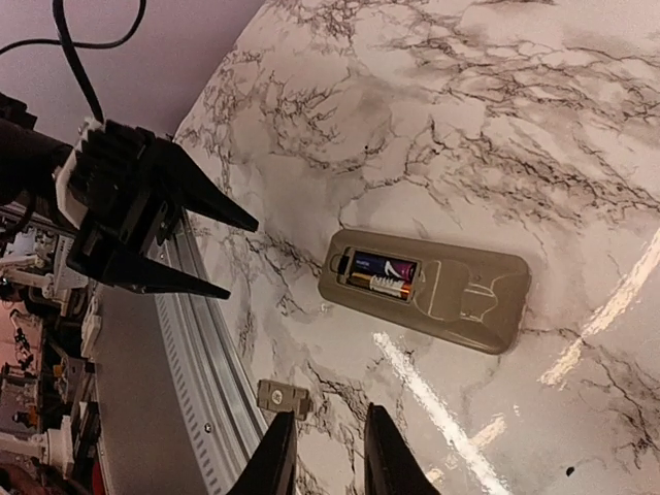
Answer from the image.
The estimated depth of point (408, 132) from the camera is 23.9 cm.
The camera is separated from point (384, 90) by 26.8 cm.
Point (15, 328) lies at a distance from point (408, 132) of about 378.6 cm.
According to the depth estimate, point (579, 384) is 12.6 cm from the camera.
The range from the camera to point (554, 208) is 15.7 cm.
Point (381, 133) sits 25.8 cm from the camera.
